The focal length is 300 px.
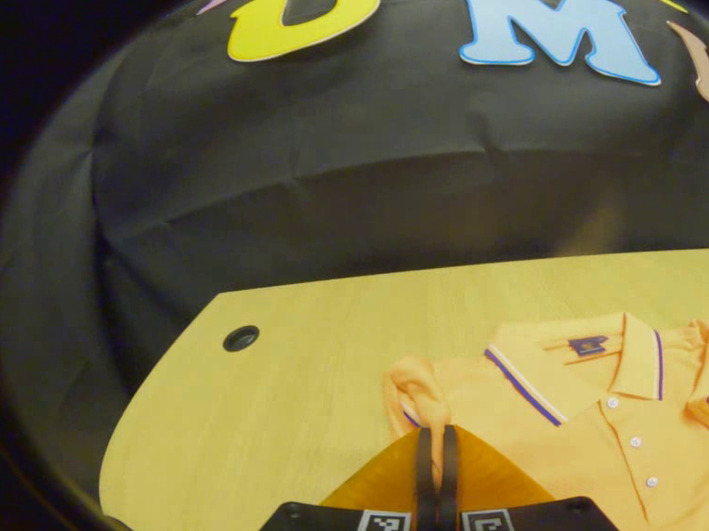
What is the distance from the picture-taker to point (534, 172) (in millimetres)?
370

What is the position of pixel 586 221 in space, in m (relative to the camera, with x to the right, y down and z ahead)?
(0.364, -0.095, 0.367)

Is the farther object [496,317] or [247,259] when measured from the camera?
[247,259]

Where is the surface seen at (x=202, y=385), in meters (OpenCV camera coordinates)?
(-0.182, 0.140, 0.278)

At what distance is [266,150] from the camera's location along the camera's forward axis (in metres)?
0.459

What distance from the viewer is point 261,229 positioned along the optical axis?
523 mm

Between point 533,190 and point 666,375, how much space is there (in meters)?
0.352

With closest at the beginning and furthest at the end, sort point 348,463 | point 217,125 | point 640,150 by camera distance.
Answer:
1. point 348,463
2. point 640,150
3. point 217,125

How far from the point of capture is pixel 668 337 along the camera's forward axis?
5.88 inches

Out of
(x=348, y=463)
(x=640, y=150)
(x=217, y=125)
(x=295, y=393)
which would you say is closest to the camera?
(x=348, y=463)

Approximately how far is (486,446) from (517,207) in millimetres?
408

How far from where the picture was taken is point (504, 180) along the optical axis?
0.390 m

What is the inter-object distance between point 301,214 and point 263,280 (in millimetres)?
173

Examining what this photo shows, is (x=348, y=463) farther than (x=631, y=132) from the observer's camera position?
No

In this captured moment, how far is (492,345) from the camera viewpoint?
0.222 meters

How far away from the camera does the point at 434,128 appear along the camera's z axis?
389mm

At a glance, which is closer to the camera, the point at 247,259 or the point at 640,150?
the point at 640,150

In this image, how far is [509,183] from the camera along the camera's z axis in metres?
0.390

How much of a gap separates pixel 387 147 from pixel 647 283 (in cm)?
43.4

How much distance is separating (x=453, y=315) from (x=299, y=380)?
17.6 cm

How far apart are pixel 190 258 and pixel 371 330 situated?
0.483 meters

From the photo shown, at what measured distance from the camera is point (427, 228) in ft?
1.496

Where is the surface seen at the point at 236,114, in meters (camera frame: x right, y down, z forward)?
(-0.231, -0.303, 0.436)
